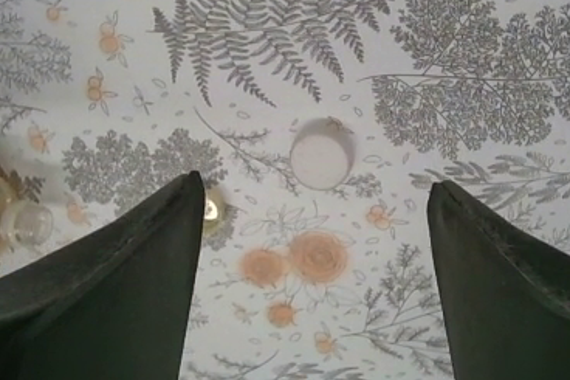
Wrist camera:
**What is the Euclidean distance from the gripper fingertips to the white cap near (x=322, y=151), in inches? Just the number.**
9.1

